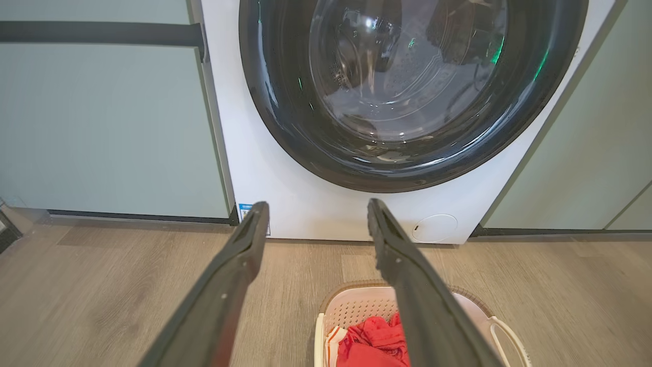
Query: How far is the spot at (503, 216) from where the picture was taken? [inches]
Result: ~24.9 in
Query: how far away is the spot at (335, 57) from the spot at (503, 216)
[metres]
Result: ~0.580 m
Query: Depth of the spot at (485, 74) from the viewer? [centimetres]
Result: ~39.4 cm
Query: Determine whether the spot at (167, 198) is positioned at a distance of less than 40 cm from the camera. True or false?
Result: False
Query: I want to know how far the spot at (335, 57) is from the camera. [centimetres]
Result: ~39.1 cm
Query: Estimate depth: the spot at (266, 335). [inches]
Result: ~19.2 in
